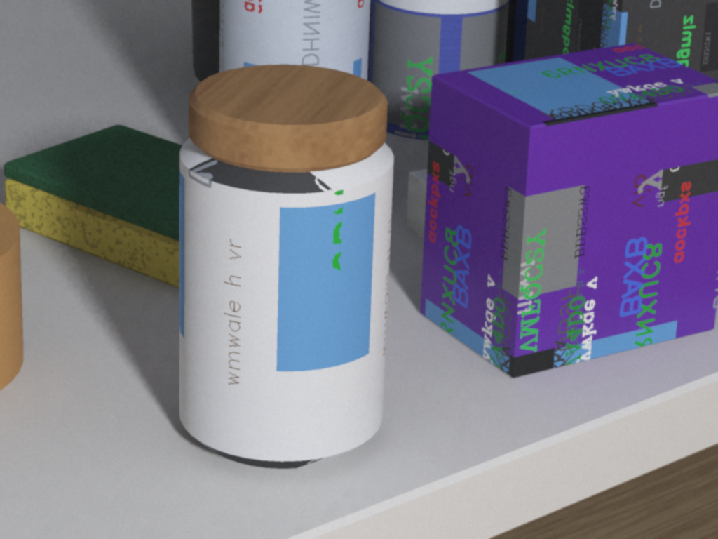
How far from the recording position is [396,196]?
0.910 m

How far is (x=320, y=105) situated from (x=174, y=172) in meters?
0.204

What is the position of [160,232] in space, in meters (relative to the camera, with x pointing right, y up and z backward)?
(-0.074, 0.014, -0.811)

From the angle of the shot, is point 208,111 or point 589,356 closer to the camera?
point 208,111

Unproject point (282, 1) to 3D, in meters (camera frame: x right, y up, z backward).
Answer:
(-0.029, 0.104, -0.843)

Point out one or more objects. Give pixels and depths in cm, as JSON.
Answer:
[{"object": "box", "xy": [571, 206], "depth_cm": 74.1}]

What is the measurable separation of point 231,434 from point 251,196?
82 mm

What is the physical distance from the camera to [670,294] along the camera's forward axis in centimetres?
78.0

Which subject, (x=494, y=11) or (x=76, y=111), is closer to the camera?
(x=494, y=11)

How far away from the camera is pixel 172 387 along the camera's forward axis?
2.431 ft

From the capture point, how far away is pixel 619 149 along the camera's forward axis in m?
0.742

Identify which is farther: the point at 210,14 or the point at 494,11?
the point at 210,14

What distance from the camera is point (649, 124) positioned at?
2.445 feet

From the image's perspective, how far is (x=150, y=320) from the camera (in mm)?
790

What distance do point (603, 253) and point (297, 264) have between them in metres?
0.143

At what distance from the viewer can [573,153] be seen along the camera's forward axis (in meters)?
0.732

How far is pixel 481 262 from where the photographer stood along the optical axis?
2.492 ft

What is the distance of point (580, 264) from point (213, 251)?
15.1 cm
